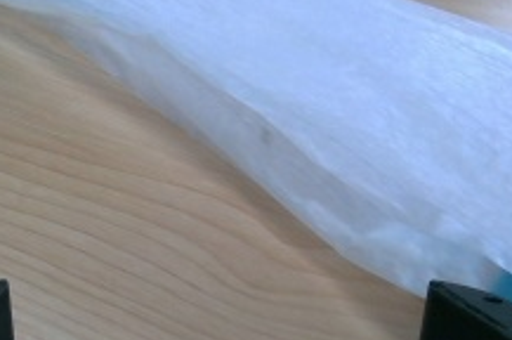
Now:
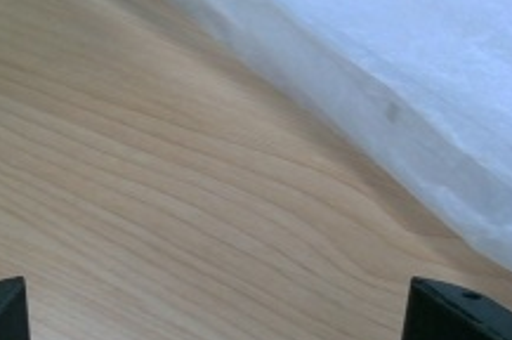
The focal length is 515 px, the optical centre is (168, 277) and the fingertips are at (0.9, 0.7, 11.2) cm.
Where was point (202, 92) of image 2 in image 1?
[98, 126]
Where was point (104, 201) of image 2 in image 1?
[3, 236]
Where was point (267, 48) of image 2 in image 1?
[158, 82]
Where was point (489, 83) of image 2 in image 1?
[358, 108]
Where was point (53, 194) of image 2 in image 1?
out of view
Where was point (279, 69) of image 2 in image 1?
[170, 102]
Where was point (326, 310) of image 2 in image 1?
[213, 324]
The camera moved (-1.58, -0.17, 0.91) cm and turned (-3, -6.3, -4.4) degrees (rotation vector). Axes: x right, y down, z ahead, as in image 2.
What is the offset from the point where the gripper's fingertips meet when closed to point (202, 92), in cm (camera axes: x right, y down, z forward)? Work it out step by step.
In image 1: (98, 126)
Lens distortion: small
Corrected for the turn = (98, 126) rotated by (3, 6.3, 4.4) degrees = (167, 95)
Parallax in x = 167 - 202 = -35 px
Pixels from centre = 167 - 168 = -1 px
Depth = (focal length * move right - pixels from centre * move ahead) / parallax = (515 * (-1.58) - (-1) * 0.91) / (-35) = (-813.7 - (-0.91)) / (-35) = -812.79 / (-35) = 23.2 cm
Right of the camera = (x - centre x) * depth / focal length = (202 - 168) * 23.2 / 515 = 1.5 cm
Down from the camera = (y - centre y) * depth / focal length = (92 - 277) * 23.2 / 515 = -8.3 cm
From the fingertips = (right, down, depth) - fingertips = (1.5, -8.3, 23.2) - (0.9, 0.7, 11.2) = (0.6, -9.0, 12.0) cm
Between the fingers? no
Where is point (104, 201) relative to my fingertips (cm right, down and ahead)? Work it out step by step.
In image 1: (3, 236)
Lens distortion: small
Corrected for the turn = (3, 236) rotated by (3, 6.3, 4.4) degrees = (67, 200)
Parallax in x = 67 - 104 = -37 px
Pixels from centre = 67 - 168 = -101 px
Depth = (focal length * move right - pixels from centre * move ahead) / parallax = (515 * (-1.58) - (-101) * 0.91) / (-37) = (-813.7 - (-91.91)) / (-37) = -721.79 / (-37) = 19.5 cm
Right of the camera = (x - centre x) * depth / focal length = (104 - 168) * 19.5 / 515 = -2.4 cm
Down from the camera = (y - centre y) * depth / focal length = (201 - 277) * 19.5 / 515 = -2.9 cm
From the fingertips = (right, down, depth) - fingertips = (-2.4, -2.9, 19.5) - (0.9, 0.7, 11.2) = (-3.3, -3.6, 8.3) cm
Between the fingers? no
